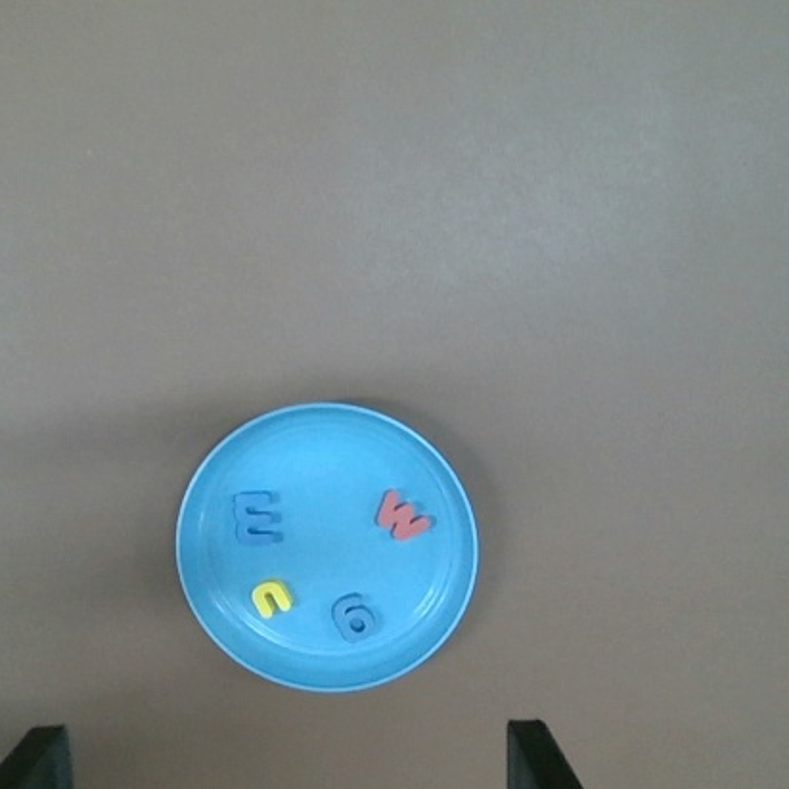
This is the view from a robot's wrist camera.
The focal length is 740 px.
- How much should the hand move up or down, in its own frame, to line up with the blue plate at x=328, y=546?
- It's 0.036 m down.
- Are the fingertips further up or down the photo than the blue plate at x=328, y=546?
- The fingertips are further down in the photo.
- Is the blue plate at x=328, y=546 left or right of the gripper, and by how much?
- My estimate is 0.007 m to the right.
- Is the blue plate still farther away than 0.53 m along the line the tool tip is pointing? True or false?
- false
